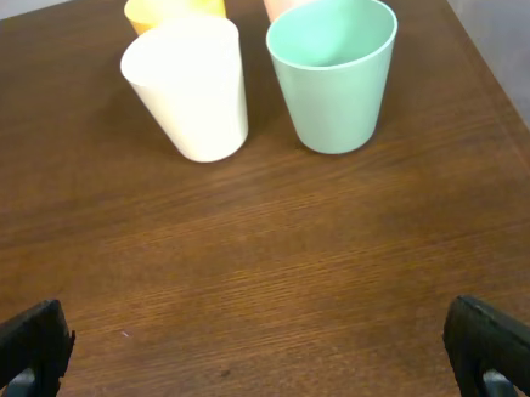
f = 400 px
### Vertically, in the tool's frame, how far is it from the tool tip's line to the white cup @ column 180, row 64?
Move 0.9 inches up.

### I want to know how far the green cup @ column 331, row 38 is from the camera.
Close to 10.7 inches.

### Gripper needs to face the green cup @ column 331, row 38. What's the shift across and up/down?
1.9 inches right and 1.6 inches up, then it's aligned.

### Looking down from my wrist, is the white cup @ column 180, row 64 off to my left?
yep

